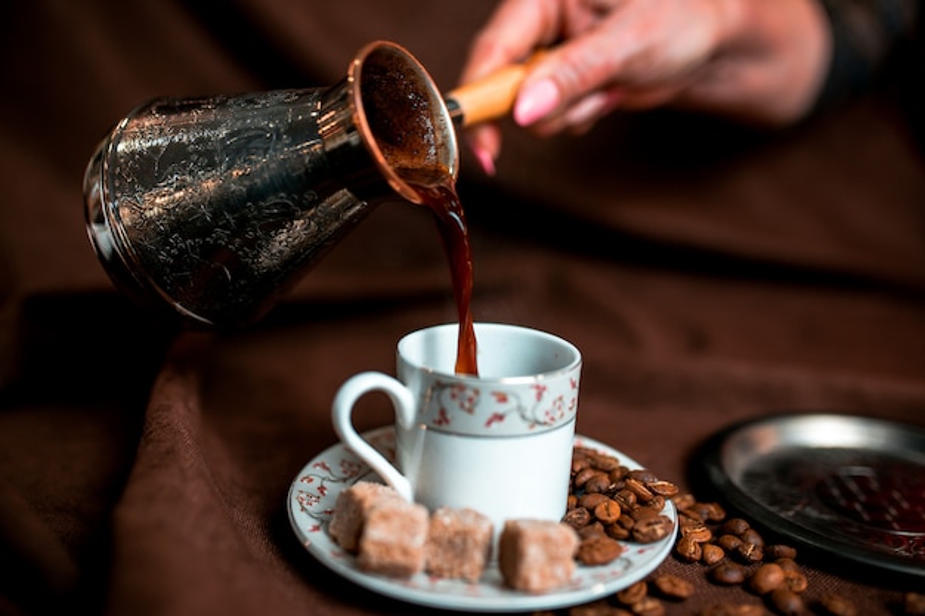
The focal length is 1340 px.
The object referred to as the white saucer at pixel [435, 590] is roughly 10.8 centimeters long.
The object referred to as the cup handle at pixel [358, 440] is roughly 4.1 centimeters long.
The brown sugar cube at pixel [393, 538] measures 2.2 centimeters across.
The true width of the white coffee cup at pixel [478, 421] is 5.6 centimeters.
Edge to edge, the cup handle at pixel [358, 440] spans 2.4 centimeters.
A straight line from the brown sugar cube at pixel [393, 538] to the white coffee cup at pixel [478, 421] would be 4.5 centimeters long.
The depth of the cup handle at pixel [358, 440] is 40.9 centimeters.
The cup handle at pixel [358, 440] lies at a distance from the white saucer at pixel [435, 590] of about 5.4 centimeters.
